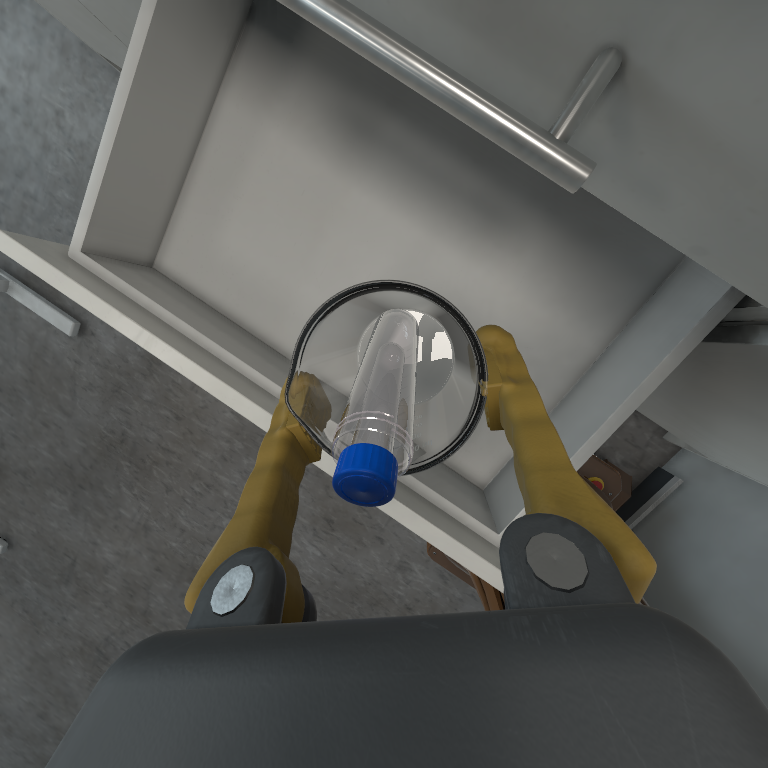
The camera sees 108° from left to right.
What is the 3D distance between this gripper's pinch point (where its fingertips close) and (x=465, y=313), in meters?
0.205

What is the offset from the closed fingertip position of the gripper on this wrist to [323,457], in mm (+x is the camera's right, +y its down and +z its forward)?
(-59, 69, 111)

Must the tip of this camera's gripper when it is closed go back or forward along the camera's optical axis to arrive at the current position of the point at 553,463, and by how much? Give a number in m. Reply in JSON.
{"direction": "back", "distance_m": 0.070}

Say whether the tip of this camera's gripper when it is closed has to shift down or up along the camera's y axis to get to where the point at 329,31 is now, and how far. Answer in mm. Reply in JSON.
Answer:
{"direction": "up", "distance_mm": 153}

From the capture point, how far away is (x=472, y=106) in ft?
0.385

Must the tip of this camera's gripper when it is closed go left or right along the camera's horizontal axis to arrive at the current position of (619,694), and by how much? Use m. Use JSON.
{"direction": "right", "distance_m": 0.018}

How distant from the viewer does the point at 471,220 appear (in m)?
0.289

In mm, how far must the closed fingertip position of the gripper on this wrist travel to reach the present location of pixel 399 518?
167

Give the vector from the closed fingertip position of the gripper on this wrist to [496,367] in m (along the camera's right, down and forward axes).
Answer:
(0.035, -0.002, -0.036)

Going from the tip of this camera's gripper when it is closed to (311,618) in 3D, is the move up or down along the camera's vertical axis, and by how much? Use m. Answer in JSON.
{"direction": "down", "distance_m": 0.062}

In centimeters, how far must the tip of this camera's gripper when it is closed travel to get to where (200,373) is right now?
20.3

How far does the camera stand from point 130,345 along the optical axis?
1.087 meters

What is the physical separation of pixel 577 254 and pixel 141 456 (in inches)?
62.24

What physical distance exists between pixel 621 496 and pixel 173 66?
3.939ft

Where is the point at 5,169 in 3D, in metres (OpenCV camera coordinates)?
(-1.388, -0.787, 1.022)

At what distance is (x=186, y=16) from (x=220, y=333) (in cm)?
27.4

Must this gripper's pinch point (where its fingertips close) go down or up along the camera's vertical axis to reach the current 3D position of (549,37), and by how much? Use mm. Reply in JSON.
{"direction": "up", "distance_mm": 142}

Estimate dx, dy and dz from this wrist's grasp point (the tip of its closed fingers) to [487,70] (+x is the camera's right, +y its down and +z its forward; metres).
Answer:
(0.049, -0.161, 0.011)

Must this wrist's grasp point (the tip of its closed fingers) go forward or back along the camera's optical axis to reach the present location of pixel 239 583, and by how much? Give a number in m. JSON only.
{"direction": "back", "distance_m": 0.076}

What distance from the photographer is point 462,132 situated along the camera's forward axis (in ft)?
0.906
